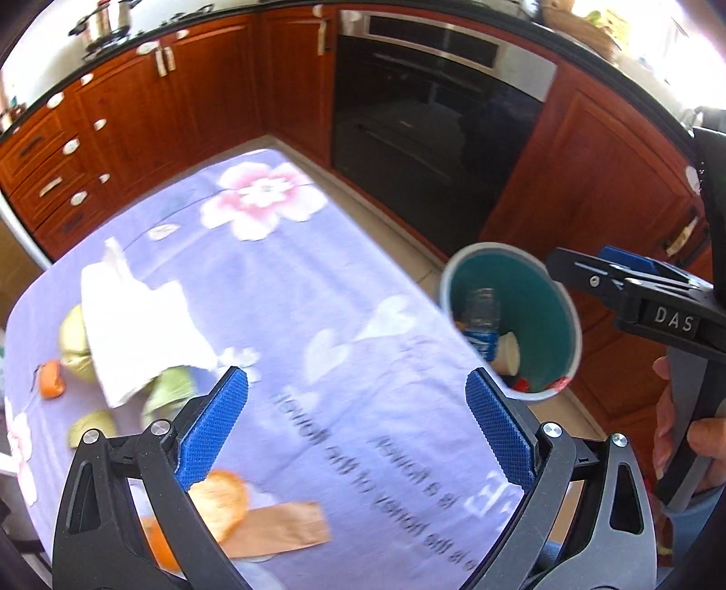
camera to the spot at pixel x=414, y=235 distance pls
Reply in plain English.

About 84.2 centimetres.

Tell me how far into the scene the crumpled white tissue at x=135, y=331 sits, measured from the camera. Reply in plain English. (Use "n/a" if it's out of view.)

15.4 centimetres or so.

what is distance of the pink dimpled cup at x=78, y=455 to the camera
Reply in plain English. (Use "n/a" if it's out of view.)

n/a

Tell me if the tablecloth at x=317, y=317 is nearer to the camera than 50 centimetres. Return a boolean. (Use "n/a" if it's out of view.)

True

